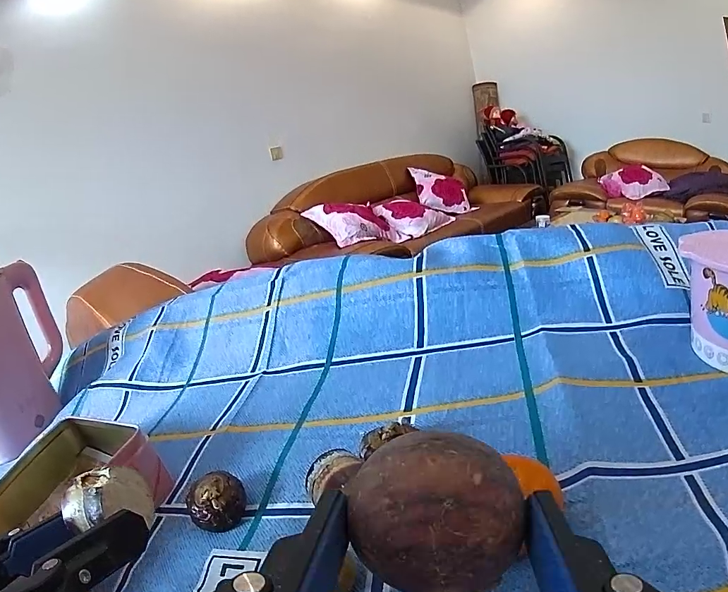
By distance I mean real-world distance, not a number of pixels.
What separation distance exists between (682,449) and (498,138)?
3966 millimetres

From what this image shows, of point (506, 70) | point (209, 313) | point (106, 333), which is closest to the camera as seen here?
point (209, 313)

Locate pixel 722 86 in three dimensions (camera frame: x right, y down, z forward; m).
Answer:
(2.873, -2.071, 2.472)

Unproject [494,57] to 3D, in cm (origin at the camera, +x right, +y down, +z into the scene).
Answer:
(120.8, -255.8, 389.1)

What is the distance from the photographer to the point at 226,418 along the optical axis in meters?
0.32

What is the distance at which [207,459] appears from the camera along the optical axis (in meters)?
0.28

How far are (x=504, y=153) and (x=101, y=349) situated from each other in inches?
148.73

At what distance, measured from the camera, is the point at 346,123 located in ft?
10.20

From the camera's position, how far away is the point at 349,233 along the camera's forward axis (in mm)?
2297

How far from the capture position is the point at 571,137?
363.7 cm

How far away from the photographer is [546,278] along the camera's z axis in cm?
35.2

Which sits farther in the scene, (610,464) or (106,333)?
(106,333)

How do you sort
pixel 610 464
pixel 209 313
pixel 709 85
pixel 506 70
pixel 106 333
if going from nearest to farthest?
1. pixel 610 464
2. pixel 209 313
3. pixel 106 333
4. pixel 709 85
5. pixel 506 70

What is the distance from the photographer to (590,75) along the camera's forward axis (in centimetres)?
330.5

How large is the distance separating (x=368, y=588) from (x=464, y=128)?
4371 mm

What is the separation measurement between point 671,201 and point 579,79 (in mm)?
1686

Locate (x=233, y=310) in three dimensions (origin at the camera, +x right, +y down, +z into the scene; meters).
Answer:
(-0.139, 0.011, 0.445)

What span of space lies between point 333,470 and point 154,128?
101.48 inches

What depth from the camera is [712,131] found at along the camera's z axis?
8.784ft

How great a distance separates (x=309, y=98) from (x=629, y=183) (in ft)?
7.75

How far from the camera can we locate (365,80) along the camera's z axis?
3.19 m

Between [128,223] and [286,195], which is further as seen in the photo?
[286,195]

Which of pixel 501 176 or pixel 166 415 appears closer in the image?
pixel 166 415
